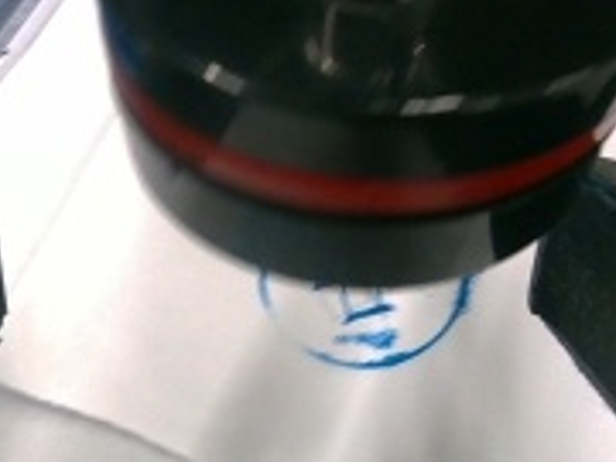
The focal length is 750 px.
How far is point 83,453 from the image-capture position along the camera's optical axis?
5.18 inches

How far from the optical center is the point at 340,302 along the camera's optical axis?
145 millimetres

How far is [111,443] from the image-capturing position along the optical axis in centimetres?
13.2

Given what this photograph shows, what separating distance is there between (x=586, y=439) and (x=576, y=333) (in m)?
0.039

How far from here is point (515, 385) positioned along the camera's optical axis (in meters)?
0.136

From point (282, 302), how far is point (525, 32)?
0.286 ft

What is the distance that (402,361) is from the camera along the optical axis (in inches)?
5.46

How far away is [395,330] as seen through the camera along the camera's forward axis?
0.465 feet

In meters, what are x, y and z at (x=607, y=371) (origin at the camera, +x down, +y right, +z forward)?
(0.017, 0.036, 0.095)

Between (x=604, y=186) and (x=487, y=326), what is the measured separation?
54mm

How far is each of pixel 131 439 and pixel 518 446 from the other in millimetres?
68

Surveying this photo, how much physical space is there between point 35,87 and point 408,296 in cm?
10.3

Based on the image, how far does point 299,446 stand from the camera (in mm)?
131

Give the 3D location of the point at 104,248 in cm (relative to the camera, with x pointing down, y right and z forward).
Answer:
(0.4, -4.3, 15.3)

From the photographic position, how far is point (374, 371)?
13.8 cm

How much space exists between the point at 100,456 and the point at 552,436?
0.079 metres

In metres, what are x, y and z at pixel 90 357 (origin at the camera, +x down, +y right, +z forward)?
(0.025, -0.042, 0.140)

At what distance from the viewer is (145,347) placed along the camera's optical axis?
5.55 inches
